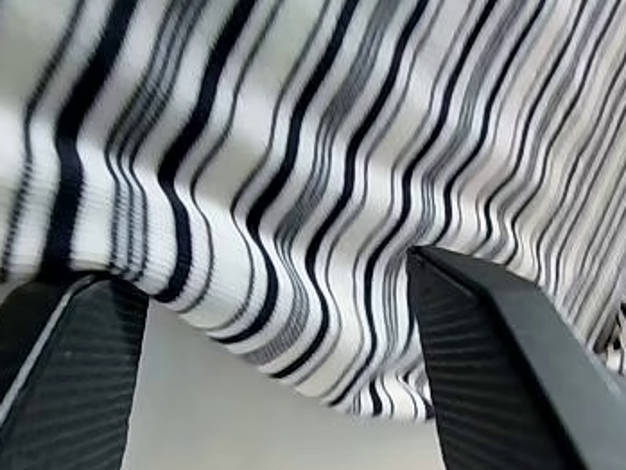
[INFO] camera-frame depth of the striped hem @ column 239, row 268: 10.4 cm.
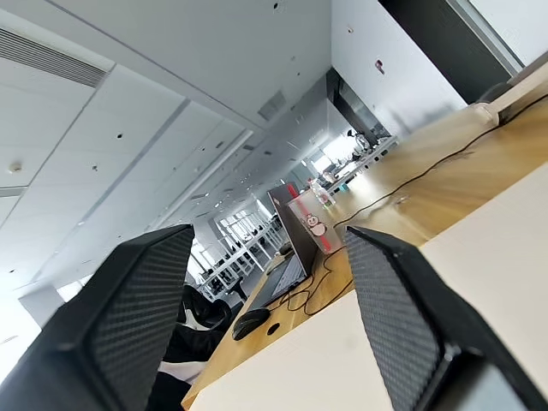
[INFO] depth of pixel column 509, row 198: 32.4 cm.
